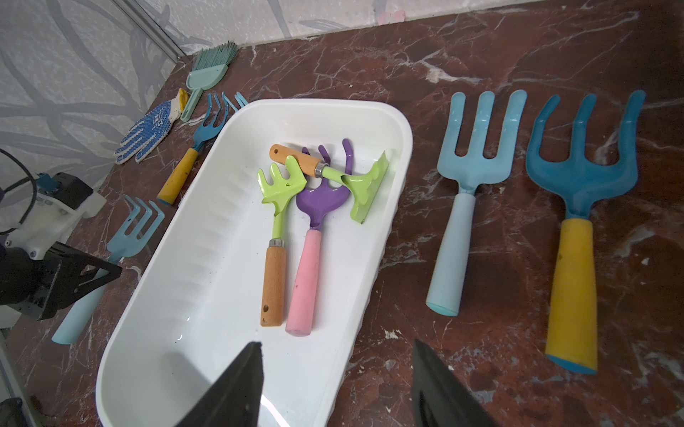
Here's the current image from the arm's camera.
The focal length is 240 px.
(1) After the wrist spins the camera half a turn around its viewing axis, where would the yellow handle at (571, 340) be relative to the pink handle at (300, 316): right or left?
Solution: Left.
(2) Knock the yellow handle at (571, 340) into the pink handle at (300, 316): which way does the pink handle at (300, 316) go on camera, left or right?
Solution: Left.
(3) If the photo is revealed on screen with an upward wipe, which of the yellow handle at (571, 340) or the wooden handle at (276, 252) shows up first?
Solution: The yellow handle.
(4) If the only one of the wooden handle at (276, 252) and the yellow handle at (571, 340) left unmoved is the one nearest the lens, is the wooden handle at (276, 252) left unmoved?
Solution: No.
